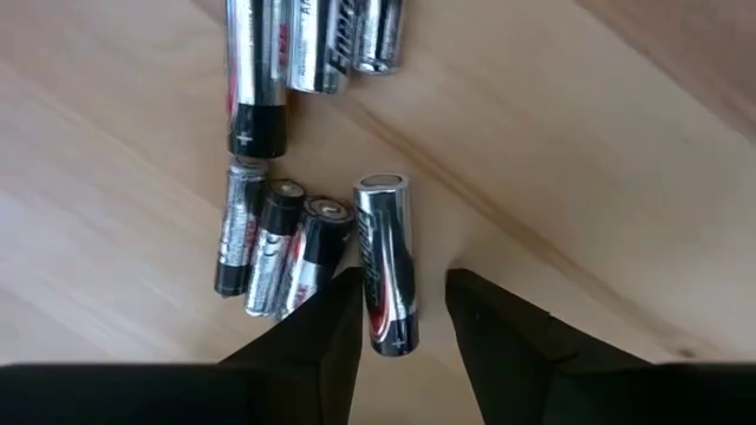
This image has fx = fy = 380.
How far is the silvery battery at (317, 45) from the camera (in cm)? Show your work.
True span ~ 1.3 cm
Opposite edges: (290, 45), (351, 47)
Span in the image = sqrt((351 - 290)**2 + (47 - 45)**2) = 61 px
Depth = focal length * true span / span in the image = 380 * 1.3 / 61 = 8.1 cm
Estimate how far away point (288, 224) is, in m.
0.100
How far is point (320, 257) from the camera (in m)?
0.099
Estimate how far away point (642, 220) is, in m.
0.088
